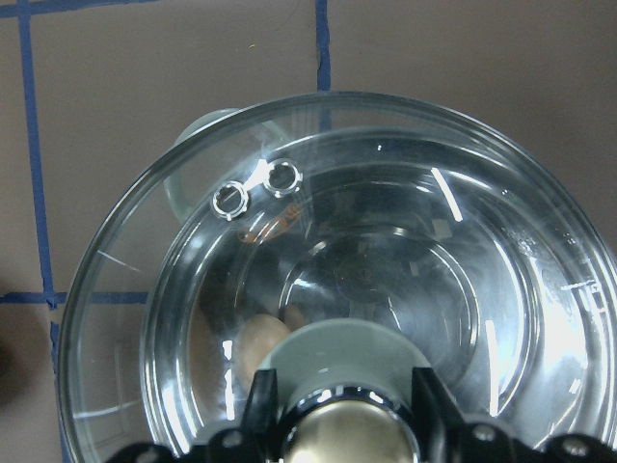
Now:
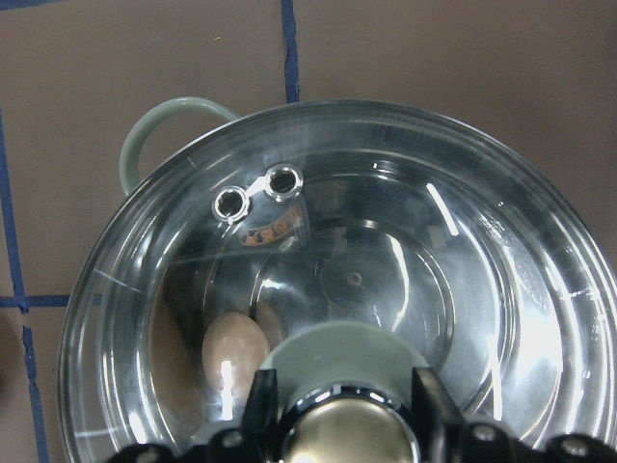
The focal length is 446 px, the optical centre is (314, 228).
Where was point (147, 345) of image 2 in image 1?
[186, 346]
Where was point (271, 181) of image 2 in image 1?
moved
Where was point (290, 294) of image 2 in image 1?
[317, 297]
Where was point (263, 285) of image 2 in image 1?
[292, 288]
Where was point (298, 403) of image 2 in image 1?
moved
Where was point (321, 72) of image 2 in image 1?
[353, 81]
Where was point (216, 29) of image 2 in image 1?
[251, 36]
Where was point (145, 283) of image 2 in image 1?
[189, 282]
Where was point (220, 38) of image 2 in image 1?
[254, 45]
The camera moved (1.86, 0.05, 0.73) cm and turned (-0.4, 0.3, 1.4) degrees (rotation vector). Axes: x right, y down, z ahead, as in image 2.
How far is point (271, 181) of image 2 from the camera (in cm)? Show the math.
Match in image 1: it moved, so can't triangulate
Estimated depth ≈ 22.7 cm
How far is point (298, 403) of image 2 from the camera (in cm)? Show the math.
Match in image 1: it moved, so can't triangulate
Estimated depth ≈ 13.4 cm
